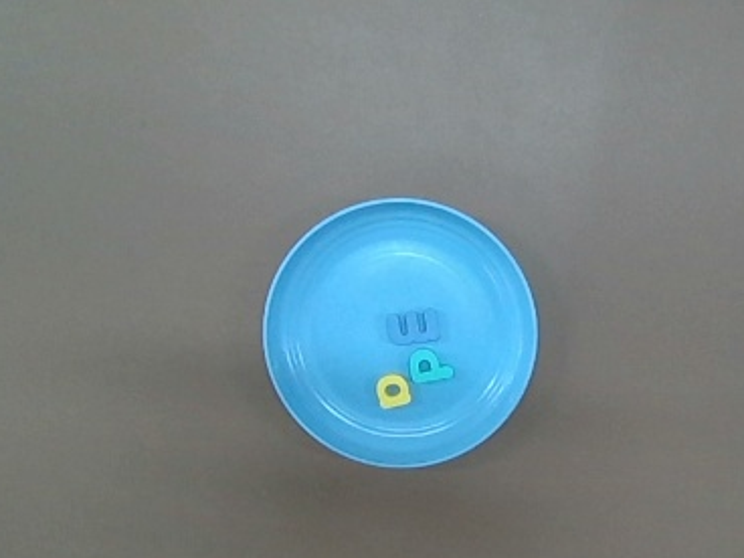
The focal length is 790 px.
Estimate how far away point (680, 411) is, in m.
0.605
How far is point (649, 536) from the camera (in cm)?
62.1
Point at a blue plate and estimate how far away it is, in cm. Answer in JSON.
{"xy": [401, 322], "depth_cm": 58.6}
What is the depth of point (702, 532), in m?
0.621
